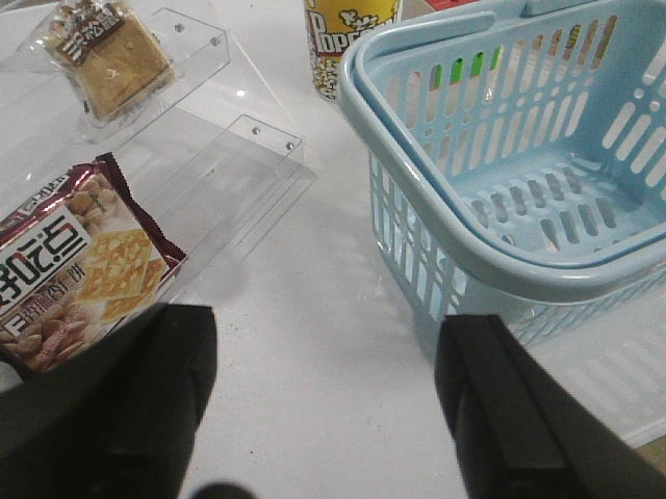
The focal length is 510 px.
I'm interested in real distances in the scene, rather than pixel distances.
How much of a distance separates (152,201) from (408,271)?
272mm

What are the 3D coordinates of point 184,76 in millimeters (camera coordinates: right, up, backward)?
(-132, 133, -455)

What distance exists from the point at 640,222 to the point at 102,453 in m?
0.519

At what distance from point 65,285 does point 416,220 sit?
0.246m

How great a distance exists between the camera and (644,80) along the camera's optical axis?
1.493 feet

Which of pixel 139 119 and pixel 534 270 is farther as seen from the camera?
pixel 139 119

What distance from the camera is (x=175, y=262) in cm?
44.1

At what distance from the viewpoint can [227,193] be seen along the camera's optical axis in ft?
1.707

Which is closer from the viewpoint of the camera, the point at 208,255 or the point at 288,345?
the point at 288,345

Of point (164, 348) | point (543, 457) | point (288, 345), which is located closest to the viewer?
point (543, 457)

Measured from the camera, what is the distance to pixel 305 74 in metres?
0.644

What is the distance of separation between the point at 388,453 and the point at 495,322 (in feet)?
0.967

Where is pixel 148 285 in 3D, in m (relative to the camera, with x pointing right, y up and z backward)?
(-0.151, -0.048, -0.417)

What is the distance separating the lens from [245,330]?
0.426 m

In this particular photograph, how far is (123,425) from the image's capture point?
0.078 m

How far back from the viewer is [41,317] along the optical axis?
0.349 metres

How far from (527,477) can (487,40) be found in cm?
37.5

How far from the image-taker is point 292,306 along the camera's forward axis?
43.9cm

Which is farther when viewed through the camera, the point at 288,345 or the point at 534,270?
the point at 288,345

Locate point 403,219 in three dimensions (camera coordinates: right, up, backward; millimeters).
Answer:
(50, 5, -368)

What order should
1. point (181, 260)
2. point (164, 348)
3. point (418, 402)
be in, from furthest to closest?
point (181, 260) → point (418, 402) → point (164, 348)

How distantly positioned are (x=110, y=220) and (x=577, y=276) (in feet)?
1.015

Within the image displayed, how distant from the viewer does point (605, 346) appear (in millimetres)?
412
